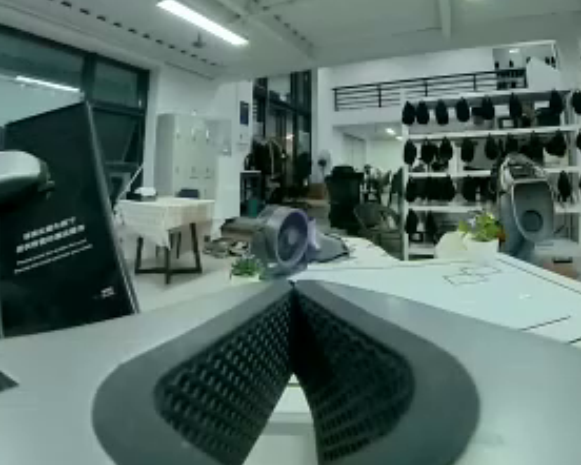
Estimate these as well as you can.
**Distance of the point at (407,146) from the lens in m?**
3.14 meters

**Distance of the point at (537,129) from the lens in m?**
2.51 meters

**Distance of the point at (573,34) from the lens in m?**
2.47 meters

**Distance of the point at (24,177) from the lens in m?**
0.17 meters

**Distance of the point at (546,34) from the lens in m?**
2.65 meters

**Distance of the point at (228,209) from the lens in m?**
4.94 meters

